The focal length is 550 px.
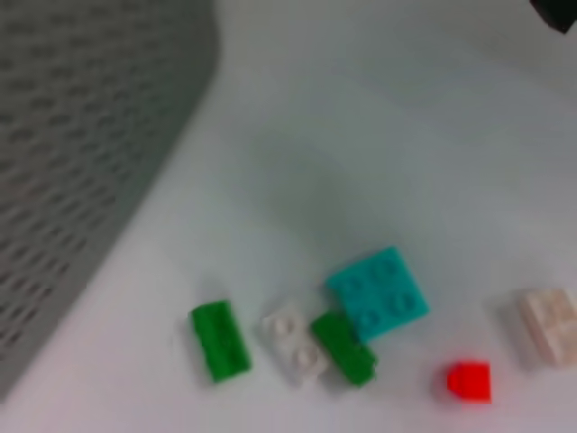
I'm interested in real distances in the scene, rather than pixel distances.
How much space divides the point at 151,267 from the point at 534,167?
16.9 cm

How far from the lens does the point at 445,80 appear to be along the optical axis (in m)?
0.247

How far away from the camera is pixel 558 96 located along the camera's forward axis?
9.56 inches

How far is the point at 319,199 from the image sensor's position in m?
0.239

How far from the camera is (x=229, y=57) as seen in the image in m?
0.253

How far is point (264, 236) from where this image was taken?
23.7 centimetres

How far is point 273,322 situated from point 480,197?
103 mm

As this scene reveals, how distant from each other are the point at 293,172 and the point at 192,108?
0.052 meters

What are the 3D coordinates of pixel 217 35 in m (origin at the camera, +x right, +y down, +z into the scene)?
(-0.028, -0.080, 0.239)

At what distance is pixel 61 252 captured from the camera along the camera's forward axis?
194 millimetres

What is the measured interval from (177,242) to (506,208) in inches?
5.56

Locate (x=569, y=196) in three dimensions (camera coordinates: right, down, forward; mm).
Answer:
(121, -10, 235)

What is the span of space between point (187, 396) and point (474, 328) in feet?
0.395

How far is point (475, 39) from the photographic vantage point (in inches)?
9.82

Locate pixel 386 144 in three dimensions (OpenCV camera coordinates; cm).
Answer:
(4.6, -3.3, 24.2)

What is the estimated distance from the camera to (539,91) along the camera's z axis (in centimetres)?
24.4

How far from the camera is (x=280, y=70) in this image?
0.251 metres

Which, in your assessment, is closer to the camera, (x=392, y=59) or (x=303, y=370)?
(x=303, y=370)

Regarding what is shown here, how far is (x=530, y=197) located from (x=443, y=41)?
0.080m
